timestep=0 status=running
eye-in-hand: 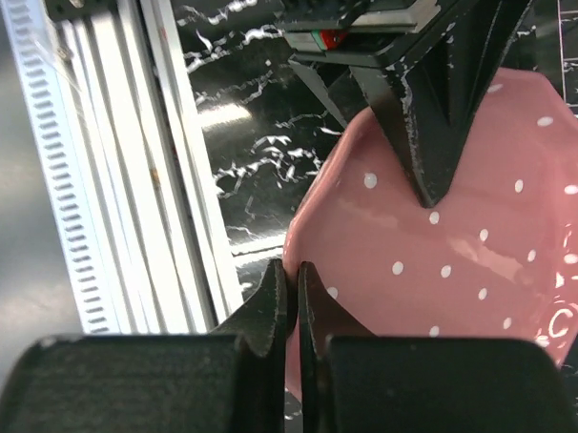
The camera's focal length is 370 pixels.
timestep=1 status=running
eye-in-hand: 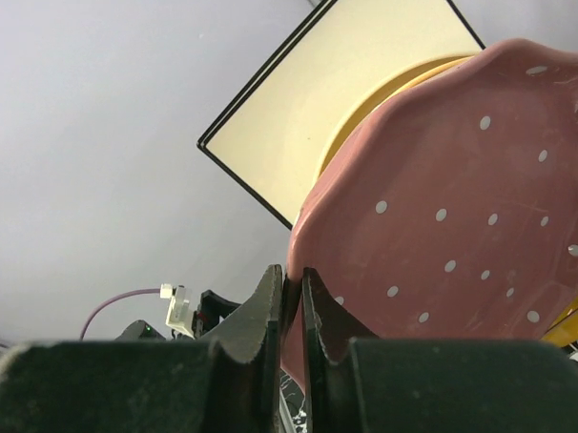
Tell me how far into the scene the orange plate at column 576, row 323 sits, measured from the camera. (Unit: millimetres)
241
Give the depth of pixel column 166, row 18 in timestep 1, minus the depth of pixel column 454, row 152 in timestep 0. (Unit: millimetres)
556
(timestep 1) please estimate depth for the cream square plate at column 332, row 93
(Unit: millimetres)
301
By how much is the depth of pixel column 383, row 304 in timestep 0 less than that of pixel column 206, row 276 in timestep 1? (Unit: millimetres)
769
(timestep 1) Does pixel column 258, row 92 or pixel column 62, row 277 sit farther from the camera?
pixel column 62, row 277
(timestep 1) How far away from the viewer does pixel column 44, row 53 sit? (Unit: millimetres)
677
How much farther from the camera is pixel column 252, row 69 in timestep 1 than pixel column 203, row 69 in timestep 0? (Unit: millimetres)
403
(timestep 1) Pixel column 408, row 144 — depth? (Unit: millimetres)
155
